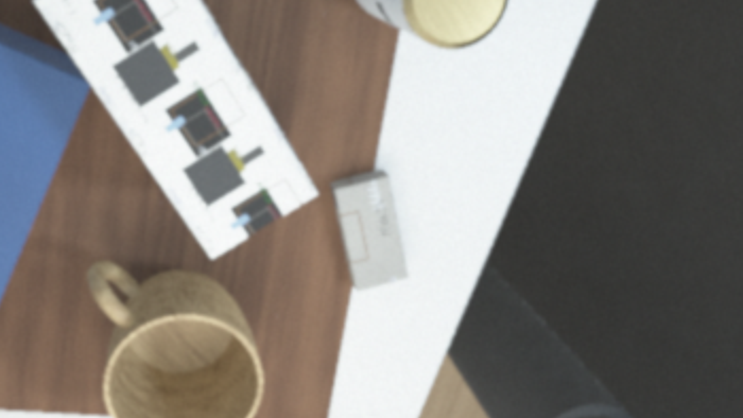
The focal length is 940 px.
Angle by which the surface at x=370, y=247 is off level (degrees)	0
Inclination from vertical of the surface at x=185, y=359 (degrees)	89
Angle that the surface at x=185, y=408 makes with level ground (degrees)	85
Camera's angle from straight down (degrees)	22
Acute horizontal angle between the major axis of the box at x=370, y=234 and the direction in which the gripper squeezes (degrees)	78
